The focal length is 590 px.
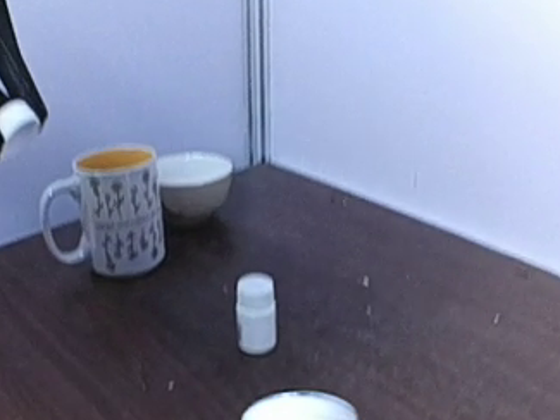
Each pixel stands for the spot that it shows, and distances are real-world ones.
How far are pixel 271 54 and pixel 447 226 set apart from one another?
402 mm

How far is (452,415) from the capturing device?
0.404m

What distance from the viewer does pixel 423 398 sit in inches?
16.70

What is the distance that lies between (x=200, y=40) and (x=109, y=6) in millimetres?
163

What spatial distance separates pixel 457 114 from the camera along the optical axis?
0.695 metres

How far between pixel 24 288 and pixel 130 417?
0.247 m

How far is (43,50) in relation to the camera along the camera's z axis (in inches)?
27.98

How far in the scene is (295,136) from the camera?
3.040 feet

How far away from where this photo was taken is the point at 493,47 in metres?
0.637

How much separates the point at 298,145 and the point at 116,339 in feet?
1.665

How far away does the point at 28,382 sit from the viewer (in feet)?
1.432

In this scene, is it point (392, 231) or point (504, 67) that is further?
point (392, 231)

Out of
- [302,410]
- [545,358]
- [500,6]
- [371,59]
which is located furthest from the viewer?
[371,59]

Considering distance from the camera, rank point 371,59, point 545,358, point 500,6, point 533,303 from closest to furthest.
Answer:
point 545,358, point 533,303, point 500,6, point 371,59

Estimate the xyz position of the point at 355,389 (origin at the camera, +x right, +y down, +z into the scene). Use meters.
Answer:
(0.059, 0.139, 0.435)

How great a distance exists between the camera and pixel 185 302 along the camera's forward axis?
55.6 centimetres

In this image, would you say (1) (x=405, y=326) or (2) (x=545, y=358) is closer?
(2) (x=545, y=358)

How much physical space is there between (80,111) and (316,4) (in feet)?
1.210

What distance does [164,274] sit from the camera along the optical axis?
1.988 feet

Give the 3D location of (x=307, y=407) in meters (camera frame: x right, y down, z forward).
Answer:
(0.005, 0.033, 0.095)

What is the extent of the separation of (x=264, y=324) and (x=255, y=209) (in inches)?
12.24

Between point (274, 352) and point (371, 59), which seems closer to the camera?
point (274, 352)

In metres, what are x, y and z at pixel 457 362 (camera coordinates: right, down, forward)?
(0.149, 0.126, 0.463)
